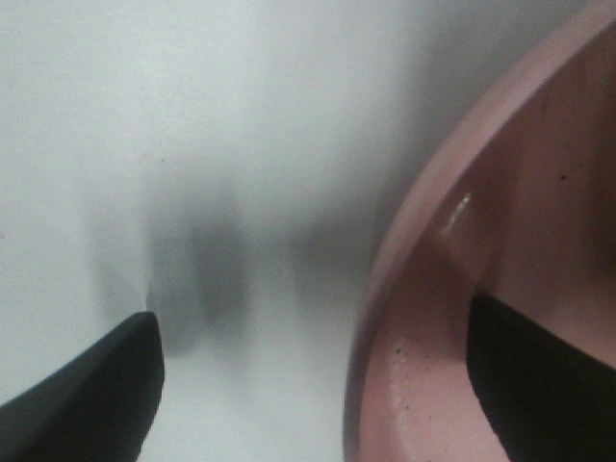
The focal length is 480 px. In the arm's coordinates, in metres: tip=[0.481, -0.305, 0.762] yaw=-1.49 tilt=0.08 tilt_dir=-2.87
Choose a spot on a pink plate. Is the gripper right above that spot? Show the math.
Pink plate: at (386, 270)
Where the gripper would land: (308, 323)
Offset right in the picture ≈ 0.018 m
Offset up in the picture ≈ 0.021 m
Picture right, in the arm's axes = (cos(yaw), sin(yaw)) = (cos(-1.49), sin(-1.49)) = (0.081, -0.997)
Picture up, in the arm's axes = (-sin(yaw), cos(yaw)) = (0.997, 0.081)
Move = offset right × picture right + offset up × picture up = 0.018 × (0.081, -0.997) + 0.021 × (0.997, 0.081) = (0.022, -0.016) m
Goal = tip + move = (0.481, -0.305) + (0.022, -0.016) = (0.503, -0.321) m
Length of the move = √(0.022² + (-0.016)²) = 0.027 m
Lined up (within 0.02 m)? 0.027 ≥ 0.02, so no
